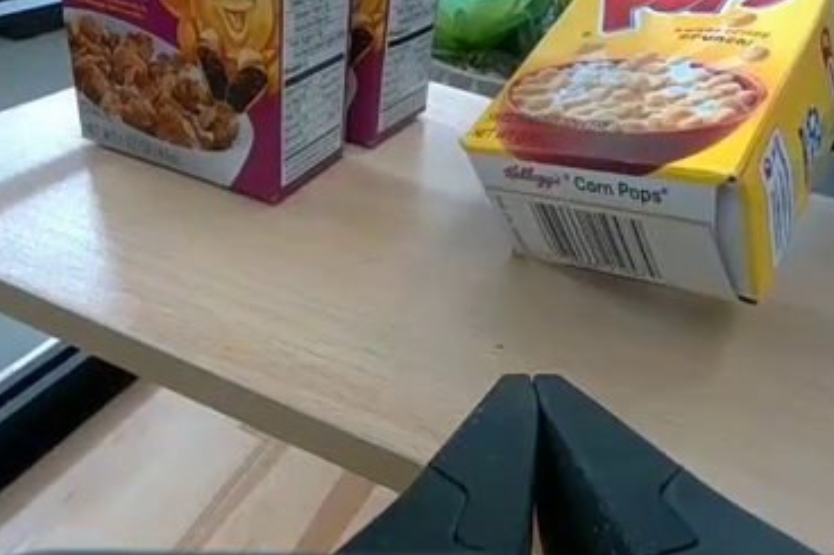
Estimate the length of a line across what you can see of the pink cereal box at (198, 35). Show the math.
Actual size ~ 8.0 cm
Opposite edges: (69, 35), (345, 35)
Size in pixels = 345 - 69 = 276 px
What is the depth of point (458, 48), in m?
0.41
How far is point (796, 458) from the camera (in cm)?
17.0
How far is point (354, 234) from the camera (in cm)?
21.8
